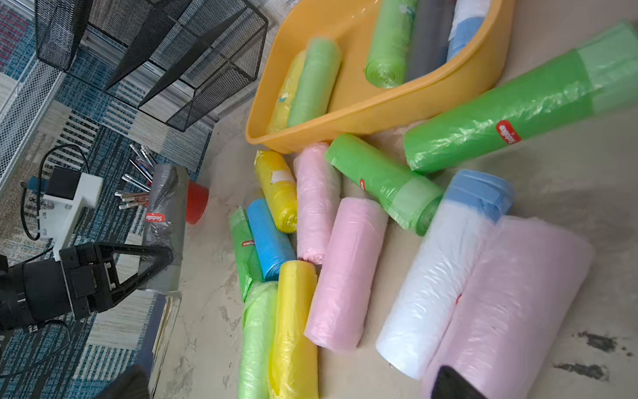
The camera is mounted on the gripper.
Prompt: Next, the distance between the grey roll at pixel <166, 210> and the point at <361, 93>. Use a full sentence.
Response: A string stretched from the grey roll at pixel <166, 210> to the point at <361, 93> would measure 0.291 meters.

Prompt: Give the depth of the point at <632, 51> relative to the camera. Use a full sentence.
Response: The distance from the camera to the point at <632, 51> comes out to 0.199 meters.

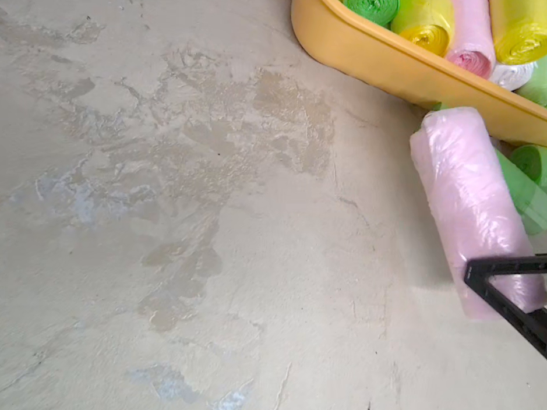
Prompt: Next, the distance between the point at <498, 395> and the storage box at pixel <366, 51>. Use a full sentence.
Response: A string stretched from the point at <498, 395> to the storage box at pixel <366, 51> would measure 0.280 meters.

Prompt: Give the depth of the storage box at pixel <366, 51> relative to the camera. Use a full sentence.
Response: The distance from the camera to the storage box at pixel <366, 51> comes out to 0.301 meters.

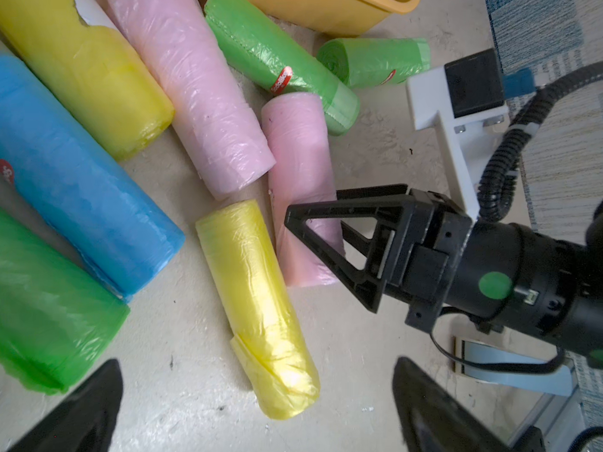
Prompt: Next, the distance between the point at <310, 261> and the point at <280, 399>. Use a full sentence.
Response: A string stretched from the point at <310, 261> to the point at <280, 399> would measure 0.084 meters.

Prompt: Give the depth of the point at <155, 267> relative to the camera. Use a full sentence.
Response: The distance from the camera to the point at <155, 267> comes out to 0.140 meters.

